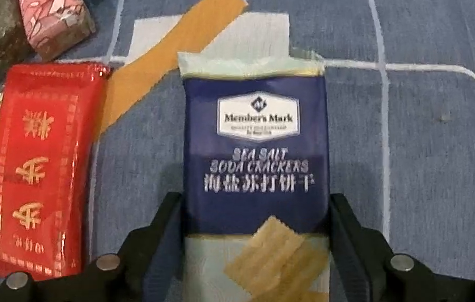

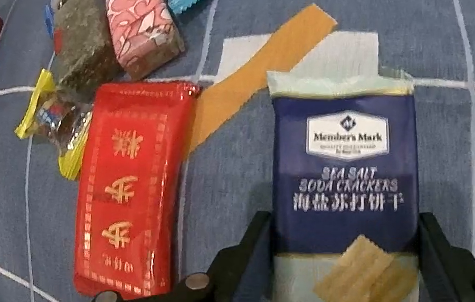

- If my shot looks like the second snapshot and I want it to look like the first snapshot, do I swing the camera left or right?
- right
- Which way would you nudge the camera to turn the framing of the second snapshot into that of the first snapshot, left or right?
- right
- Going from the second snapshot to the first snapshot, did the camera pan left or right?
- right
